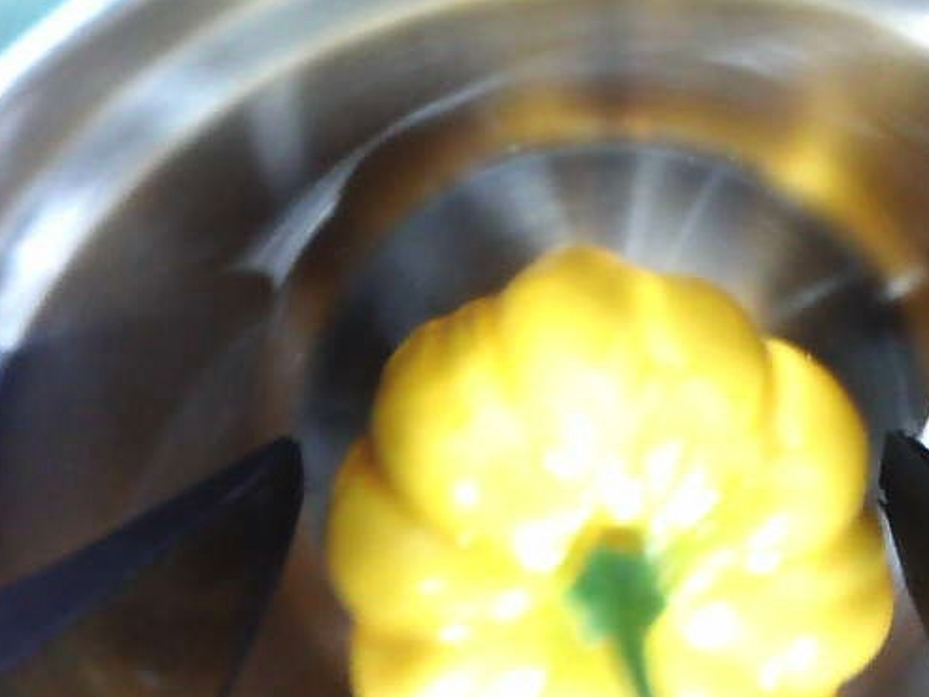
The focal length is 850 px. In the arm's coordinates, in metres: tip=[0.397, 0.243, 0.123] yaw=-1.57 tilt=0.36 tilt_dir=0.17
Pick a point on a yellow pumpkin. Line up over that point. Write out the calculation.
Yellow pumpkin: at (614, 471)
Spot straight below the gripper: (597, 464)
Offset right in the image: about 0.003 m
Offset up in the image: about 0.005 m
Image right, in the arm's axes = (cos(yaw), sin(yaw)) = (cos(-1.57), sin(-1.57)) = (0.001, -1.000)
Image up, in the arm's axes = (-sin(yaw), cos(yaw)) = (1.000, 0.001)
Move = offset right * image right + offset up * image up = 0.003 * (0.001, -1.000) + 0.005 * (1.000, 0.001) = (0.005, -0.003) m
New position = tip + move = (0.397, 0.243) + (0.005, -0.003) = (0.402, 0.240) m
Distance to move = sqrt(0.005^2 + (-0.003)^2) = 0.006 m
Lined up already (within 0.02 m)? 0.006 < 0.02, so yes
